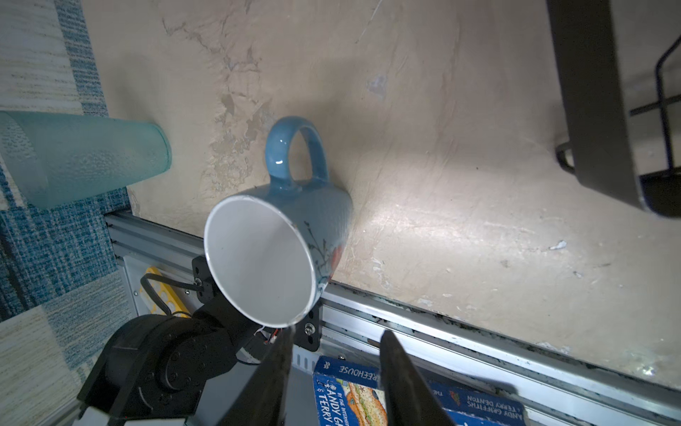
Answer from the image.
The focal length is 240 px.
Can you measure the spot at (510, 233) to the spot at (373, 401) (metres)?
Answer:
0.198 m
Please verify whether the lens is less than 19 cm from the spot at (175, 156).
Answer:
no
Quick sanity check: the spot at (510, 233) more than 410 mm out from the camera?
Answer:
no
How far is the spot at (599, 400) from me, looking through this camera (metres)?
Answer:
0.192 m
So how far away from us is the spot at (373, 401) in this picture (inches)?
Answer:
9.5 in
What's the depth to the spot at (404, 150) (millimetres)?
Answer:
193 mm
